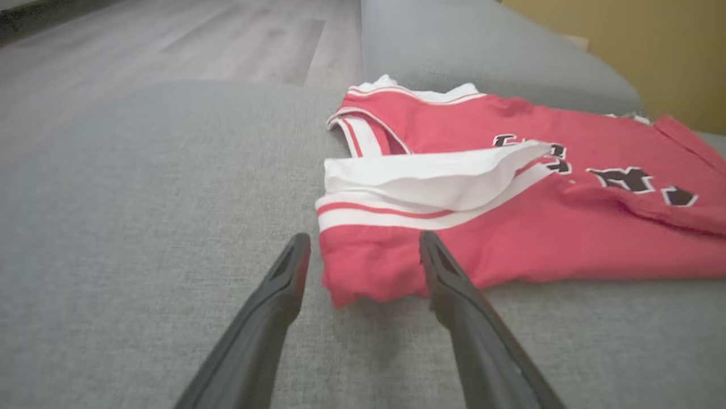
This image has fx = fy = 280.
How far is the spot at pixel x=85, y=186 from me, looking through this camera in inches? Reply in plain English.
The z-distance from the camera to the spot at pixel x=85, y=186 is 7.0 inches.

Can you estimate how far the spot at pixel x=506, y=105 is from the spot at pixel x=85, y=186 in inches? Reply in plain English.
The actual distance between the spot at pixel x=85, y=186 and the spot at pixel x=506, y=105 is close to 14.4 inches.

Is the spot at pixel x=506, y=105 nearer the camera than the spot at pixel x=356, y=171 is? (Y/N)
N.

